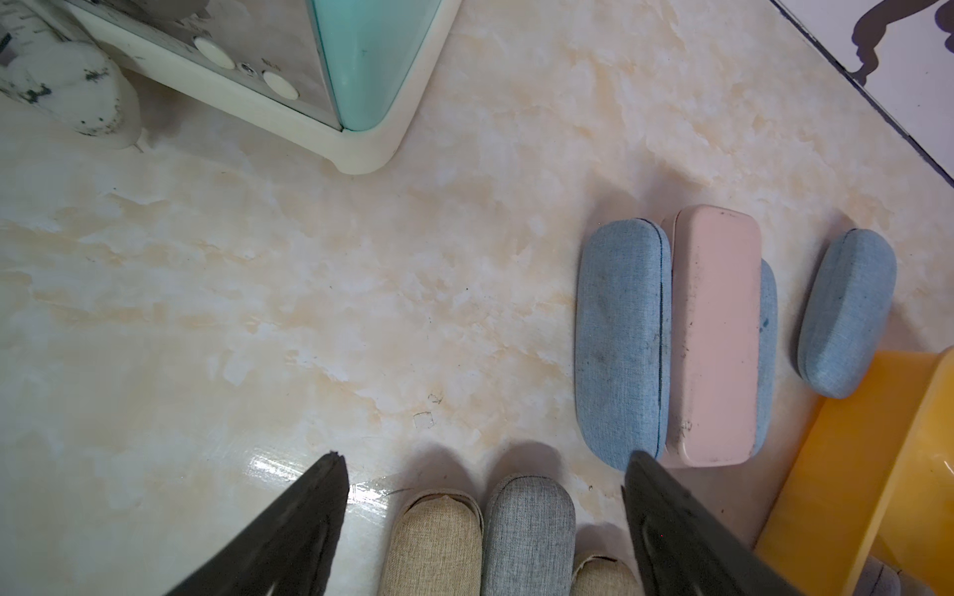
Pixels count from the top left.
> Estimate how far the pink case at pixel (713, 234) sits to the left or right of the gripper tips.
Right: 15.4 cm
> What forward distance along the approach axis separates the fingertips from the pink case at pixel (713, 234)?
14.8 cm
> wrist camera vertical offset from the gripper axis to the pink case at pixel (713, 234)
Up: 1.9 cm
